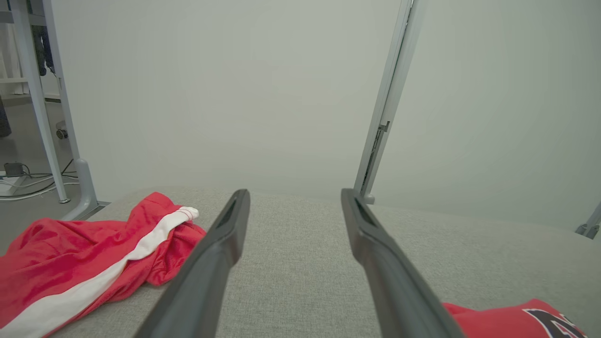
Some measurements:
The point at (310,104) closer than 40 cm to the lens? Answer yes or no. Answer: No.
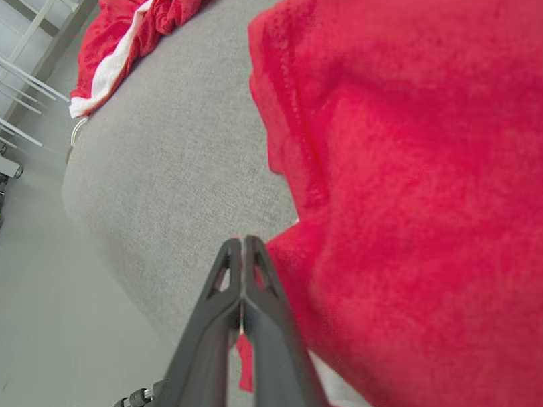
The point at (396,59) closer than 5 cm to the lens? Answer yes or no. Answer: No.
